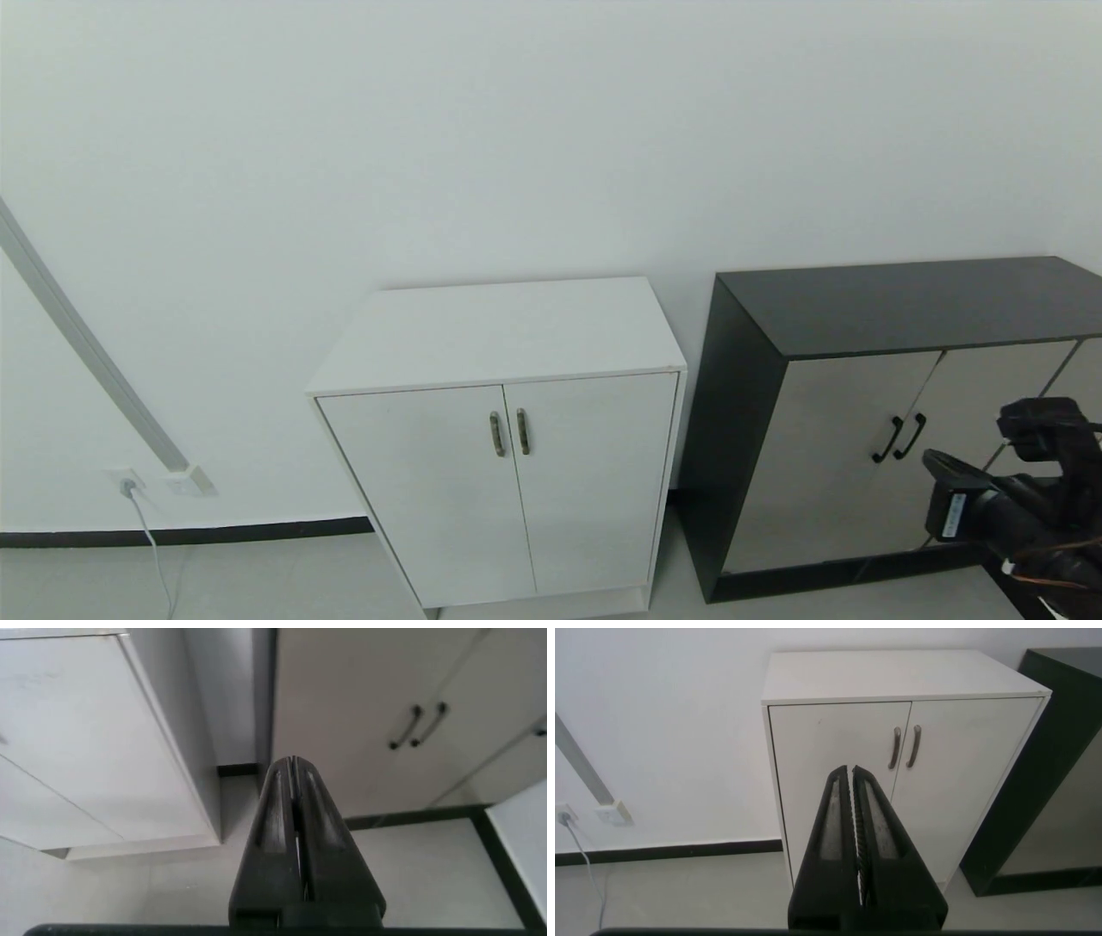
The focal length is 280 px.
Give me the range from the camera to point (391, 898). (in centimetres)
approx. 107.8cm
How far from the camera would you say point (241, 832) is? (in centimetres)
approx. 114.5cm
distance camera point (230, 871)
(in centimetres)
approx. 105.0cm
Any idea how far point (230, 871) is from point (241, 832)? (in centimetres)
approx. 16.6cm
